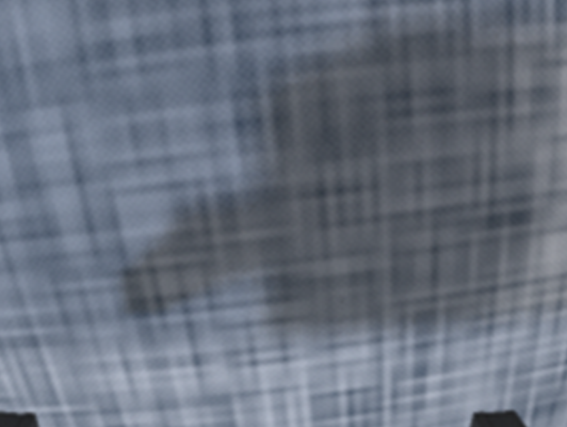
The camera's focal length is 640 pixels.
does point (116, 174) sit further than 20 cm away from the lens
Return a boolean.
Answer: False
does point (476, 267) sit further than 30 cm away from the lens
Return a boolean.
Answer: False
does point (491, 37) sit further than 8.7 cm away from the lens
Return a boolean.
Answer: True
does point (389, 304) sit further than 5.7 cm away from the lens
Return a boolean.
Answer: True
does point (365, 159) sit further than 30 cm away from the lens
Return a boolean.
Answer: False
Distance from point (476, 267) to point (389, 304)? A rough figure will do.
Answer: 2 cm.
